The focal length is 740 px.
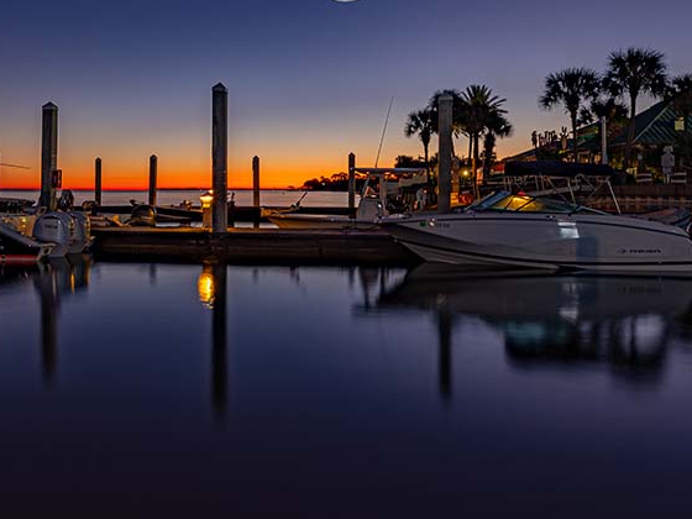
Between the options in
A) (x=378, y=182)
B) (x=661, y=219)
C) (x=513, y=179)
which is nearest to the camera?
(x=661, y=219)

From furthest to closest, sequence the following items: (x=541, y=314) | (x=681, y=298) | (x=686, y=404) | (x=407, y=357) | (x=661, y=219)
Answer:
(x=661, y=219) → (x=681, y=298) → (x=541, y=314) → (x=407, y=357) → (x=686, y=404)

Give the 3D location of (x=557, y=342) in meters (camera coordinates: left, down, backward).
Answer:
(-1.99, 0.77, -7.52)

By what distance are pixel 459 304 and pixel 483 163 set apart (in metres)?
38.3

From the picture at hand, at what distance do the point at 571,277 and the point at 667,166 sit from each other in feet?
57.0

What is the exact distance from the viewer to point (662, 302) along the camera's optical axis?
10353mm

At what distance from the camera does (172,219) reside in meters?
26.7

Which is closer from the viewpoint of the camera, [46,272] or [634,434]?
[634,434]

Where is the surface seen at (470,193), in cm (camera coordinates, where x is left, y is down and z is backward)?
(-350, -196, -2201)

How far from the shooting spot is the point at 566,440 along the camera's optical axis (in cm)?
472

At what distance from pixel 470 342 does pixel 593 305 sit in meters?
3.01

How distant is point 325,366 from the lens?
21.1 feet

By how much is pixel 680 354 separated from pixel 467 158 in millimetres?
47964

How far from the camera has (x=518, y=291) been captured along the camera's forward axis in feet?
36.1

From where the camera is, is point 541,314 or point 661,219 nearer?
point 541,314

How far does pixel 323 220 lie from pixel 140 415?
63.4 feet

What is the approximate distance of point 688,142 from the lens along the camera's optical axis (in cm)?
3649

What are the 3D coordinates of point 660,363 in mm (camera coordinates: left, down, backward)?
(-2640, 865, -6839)

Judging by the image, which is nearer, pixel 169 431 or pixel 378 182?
pixel 169 431

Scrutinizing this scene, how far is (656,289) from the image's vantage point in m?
11.5

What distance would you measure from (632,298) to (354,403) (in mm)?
6452

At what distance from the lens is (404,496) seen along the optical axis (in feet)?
12.2

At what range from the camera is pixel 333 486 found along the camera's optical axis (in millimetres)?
3780
